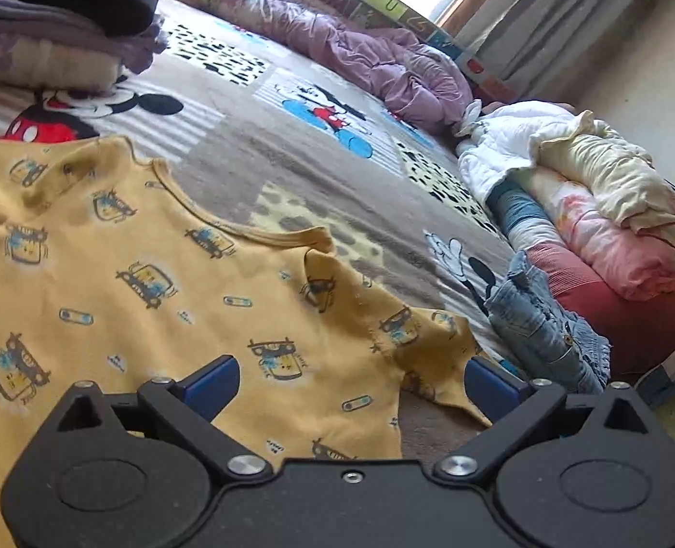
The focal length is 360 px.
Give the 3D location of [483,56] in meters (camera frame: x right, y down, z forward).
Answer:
(0.691, -1.054, 1.398)

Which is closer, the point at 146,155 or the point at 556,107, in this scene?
the point at 146,155

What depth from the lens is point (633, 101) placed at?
111.4 centimetres

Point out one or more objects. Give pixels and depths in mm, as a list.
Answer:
- plush blanket [303,168]: 414 mm
- puffy lilac quilt [352,48]: 1174 mm
- yellow shirt [159,275]: 202 mm

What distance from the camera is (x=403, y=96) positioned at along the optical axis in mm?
1180

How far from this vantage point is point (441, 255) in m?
0.483

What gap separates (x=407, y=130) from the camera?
102.9 centimetres

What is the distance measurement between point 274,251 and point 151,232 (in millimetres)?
100

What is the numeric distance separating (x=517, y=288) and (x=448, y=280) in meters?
0.094

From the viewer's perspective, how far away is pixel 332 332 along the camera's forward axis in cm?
25.1

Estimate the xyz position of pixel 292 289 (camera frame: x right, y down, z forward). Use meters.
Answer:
(-0.033, 0.012, 0.266)

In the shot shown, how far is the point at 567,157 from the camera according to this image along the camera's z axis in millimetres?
727

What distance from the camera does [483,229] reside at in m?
0.708

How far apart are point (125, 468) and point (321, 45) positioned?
134.9 cm

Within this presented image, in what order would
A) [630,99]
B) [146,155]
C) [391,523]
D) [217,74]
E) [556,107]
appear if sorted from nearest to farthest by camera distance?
[391,523] < [146,155] < [217,74] < [556,107] < [630,99]

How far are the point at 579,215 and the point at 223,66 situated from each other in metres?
0.784

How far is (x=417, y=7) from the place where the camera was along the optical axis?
1.348 metres

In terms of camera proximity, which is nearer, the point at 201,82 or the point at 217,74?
the point at 201,82
